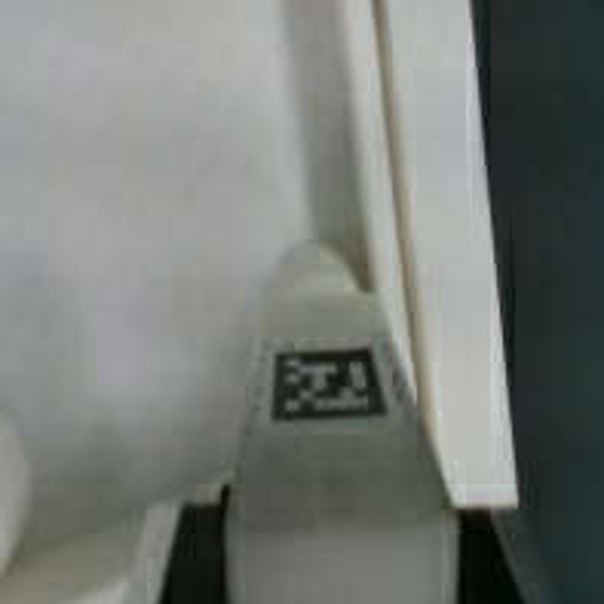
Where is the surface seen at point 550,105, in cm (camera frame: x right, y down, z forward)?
(7.8, -3.5, 15.3)

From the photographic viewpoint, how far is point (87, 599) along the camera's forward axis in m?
0.147

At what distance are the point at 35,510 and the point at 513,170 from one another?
0.168 meters

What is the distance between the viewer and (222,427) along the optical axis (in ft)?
0.525

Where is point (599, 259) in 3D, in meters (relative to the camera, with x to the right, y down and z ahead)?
(0.098, -0.008, 0.160)

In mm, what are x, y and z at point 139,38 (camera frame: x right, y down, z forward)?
(-49, -44, 144)

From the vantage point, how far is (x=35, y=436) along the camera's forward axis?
0.159 metres

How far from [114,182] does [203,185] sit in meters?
0.027

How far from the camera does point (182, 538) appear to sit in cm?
7.8

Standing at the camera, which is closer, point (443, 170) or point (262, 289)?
point (443, 170)

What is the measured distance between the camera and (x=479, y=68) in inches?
5.93

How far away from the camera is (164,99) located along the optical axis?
147 mm

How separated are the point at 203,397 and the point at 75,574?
5.1 centimetres

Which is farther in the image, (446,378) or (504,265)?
(504,265)

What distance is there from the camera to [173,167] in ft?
0.490

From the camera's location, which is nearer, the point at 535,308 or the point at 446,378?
the point at 446,378

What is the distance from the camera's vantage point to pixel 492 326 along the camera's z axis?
13.2 centimetres

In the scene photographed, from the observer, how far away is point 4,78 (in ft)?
0.475

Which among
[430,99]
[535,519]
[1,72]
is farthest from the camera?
[535,519]

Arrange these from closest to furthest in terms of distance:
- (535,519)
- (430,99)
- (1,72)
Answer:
(430,99) < (1,72) < (535,519)

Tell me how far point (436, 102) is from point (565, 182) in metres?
0.060

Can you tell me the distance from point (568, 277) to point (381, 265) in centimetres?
7.4

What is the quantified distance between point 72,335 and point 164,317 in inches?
1.16
